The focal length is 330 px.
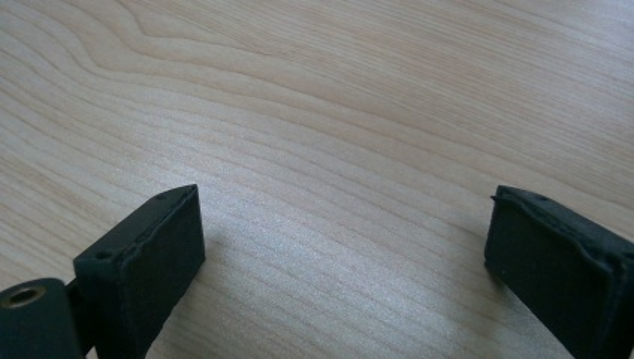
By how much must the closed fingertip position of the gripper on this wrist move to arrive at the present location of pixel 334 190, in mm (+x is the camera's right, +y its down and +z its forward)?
(-3, -3, 0)

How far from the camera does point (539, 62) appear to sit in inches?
5.43

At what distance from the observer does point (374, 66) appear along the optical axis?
5.42 inches

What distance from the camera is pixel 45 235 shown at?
0.106 metres

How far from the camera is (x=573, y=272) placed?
6.1 cm

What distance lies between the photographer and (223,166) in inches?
4.60

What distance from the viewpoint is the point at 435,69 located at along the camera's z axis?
0.448 ft

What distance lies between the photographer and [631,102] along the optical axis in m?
0.128

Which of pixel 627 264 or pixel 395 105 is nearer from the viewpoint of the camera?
pixel 627 264

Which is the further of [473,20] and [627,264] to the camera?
[473,20]

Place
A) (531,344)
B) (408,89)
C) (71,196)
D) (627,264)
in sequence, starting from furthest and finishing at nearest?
(408,89) → (71,196) → (531,344) → (627,264)

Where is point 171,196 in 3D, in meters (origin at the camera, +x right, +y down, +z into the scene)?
(-0.035, 0.004, 0.078)

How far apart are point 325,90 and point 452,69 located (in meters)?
0.055

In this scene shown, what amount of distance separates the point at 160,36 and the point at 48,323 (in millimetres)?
133

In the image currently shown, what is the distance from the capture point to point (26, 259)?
0.335 feet

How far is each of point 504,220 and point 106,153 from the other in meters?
0.131

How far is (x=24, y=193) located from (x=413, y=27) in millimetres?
167

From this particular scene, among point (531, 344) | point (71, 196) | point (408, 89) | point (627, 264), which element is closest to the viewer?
point (627, 264)

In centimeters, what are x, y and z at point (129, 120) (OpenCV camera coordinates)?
(-7.3, -2.3, 12.6)

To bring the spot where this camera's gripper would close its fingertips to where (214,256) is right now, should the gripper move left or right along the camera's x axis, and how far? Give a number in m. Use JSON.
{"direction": "left", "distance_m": 0.041}

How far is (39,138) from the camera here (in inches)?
4.82

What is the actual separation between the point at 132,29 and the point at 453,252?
0.538 feet

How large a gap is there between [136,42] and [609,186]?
196 millimetres

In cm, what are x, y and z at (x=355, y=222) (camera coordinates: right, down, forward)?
(1.3, 1.4, 10.8)

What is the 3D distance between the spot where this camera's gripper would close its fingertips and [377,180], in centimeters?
1.4

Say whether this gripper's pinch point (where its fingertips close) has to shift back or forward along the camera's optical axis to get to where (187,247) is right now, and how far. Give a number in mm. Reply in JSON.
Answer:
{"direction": "back", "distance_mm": 34}
